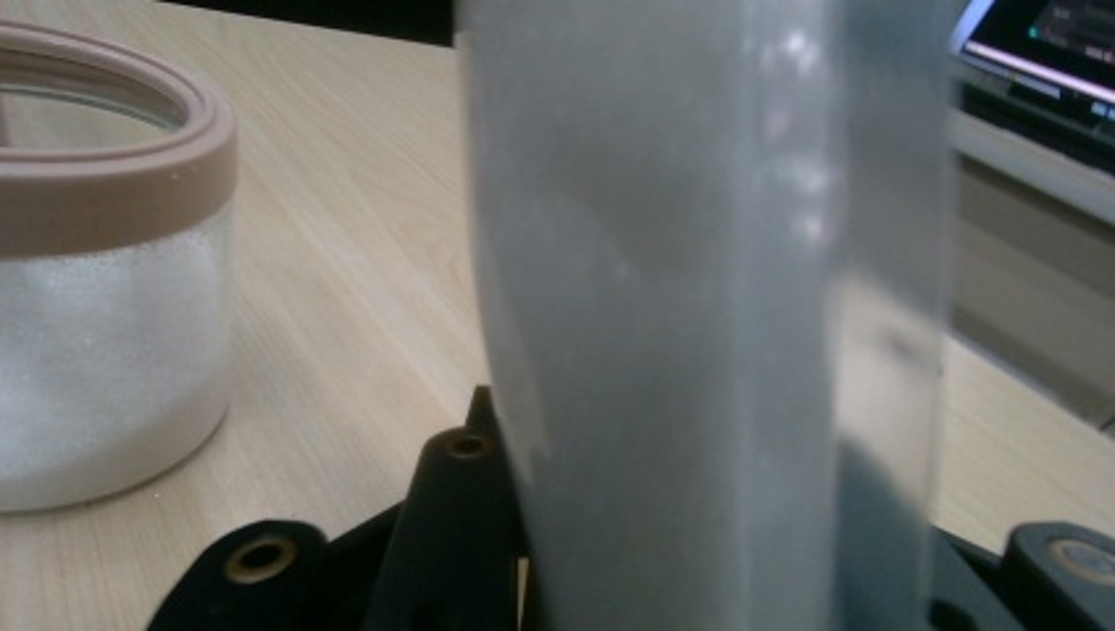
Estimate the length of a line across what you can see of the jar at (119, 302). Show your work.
Actual span: about 11.0 cm
Opposite edges: (119, 46), (119, 490)
Apparent span = 490 - 46 = 444 px
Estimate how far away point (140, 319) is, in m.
0.123
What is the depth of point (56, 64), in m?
0.134
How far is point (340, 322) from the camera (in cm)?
22.7
